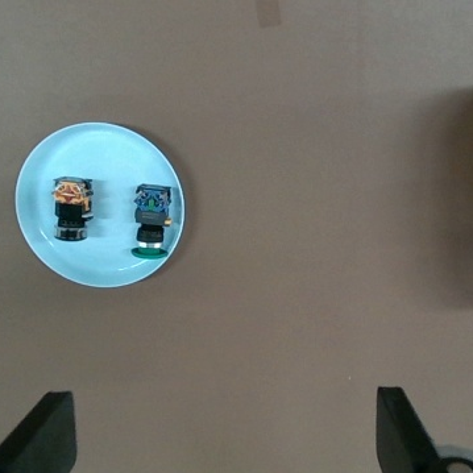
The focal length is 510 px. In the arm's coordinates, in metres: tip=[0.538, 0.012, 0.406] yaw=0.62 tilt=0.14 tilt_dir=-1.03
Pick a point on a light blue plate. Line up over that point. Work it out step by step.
Light blue plate: at (106, 153)
Where the gripper would land: (255, 177)
Error right in the image ≈ -0.163 m
Error up in the image ≈ 0.029 m
Image right, in the arm's axes = (cos(yaw), sin(yaw)) = (cos(0.62), sin(0.62)) = (0.814, 0.581)
Image up, in the arm's axes = (-sin(yaw), cos(yaw)) = (-0.581, 0.814)
Move = error right × image right + error up × image up = -0.163 × (0.814, 0.581) + 0.029 × (-0.581, 0.814) = (-0.150, -0.071) m
New position = tip + move = (0.538, 0.012) + (-0.150, -0.071) = (0.388, -0.059) m
Length of the move = √((-0.150)² + (-0.071)²) = 0.166 m
Lined up already (within 0.02 m)? 0.166 ≥ 0.02, so no
